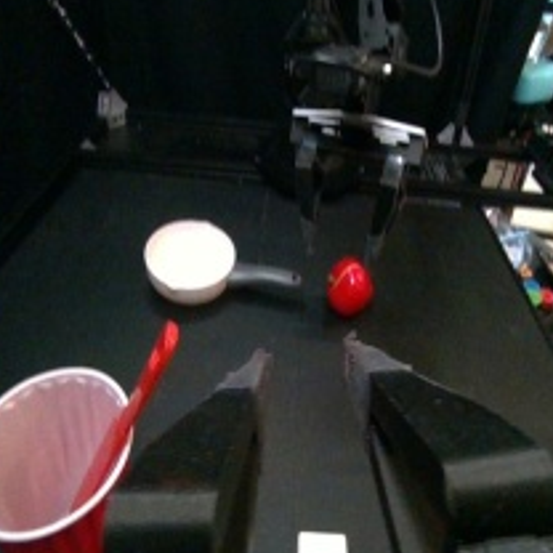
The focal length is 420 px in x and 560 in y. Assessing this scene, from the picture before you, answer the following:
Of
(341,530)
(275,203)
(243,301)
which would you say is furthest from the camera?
(275,203)

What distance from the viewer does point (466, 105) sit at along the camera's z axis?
82.5cm

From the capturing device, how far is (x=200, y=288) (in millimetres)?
486

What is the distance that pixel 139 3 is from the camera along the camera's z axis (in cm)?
80.7

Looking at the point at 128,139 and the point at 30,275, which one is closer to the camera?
the point at 30,275

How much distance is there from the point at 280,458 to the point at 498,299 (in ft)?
1.136

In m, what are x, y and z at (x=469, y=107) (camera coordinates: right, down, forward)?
(0.392, -0.258, 0.832)

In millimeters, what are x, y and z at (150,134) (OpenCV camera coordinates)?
(-236, -200, 807)

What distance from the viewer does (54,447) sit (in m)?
0.285

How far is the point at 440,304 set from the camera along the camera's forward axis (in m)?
0.520

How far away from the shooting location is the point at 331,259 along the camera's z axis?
57.6cm

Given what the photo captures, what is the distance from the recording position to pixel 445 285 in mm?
547

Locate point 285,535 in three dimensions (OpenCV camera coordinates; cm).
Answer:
(0.7, 15.7, 32.9)

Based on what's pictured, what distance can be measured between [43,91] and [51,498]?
551mm

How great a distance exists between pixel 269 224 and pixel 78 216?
277mm

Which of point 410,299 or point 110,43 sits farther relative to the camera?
point 110,43

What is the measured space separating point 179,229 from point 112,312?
12.1 centimetres

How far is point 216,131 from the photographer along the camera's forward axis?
2.711 feet

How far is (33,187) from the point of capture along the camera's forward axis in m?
0.654

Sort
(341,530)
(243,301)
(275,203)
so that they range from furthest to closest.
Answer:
(275,203), (243,301), (341,530)

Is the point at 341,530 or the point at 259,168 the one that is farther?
the point at 259,168

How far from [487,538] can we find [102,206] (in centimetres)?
65.8

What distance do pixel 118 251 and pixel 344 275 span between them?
305 mm
